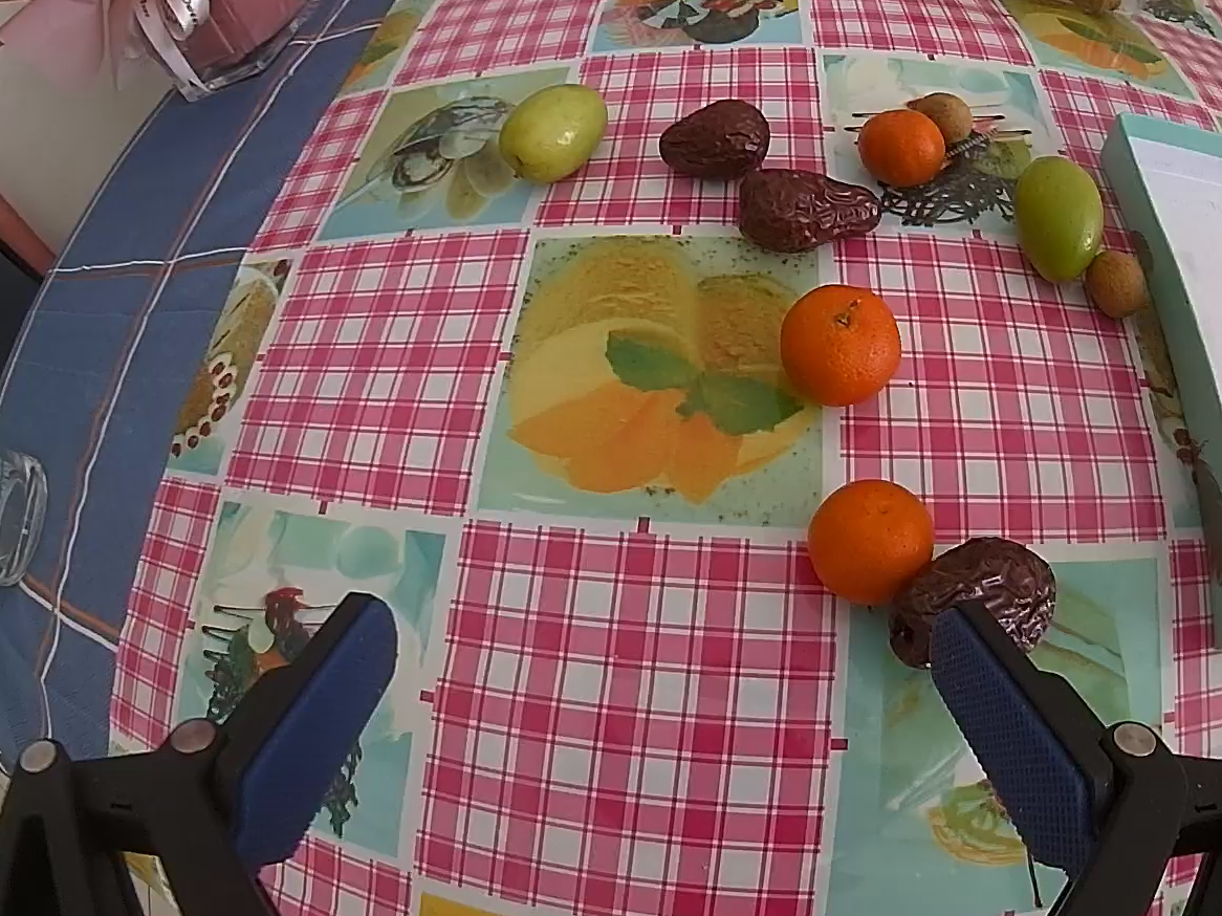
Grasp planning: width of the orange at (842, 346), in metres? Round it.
0.04 metres

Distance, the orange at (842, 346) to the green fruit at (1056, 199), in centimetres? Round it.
11 centimetres

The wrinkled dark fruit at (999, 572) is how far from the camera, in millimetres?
148 millimetres

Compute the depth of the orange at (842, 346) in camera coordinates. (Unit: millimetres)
185 millimetres

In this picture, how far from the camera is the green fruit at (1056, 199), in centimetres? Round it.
20 centimetres

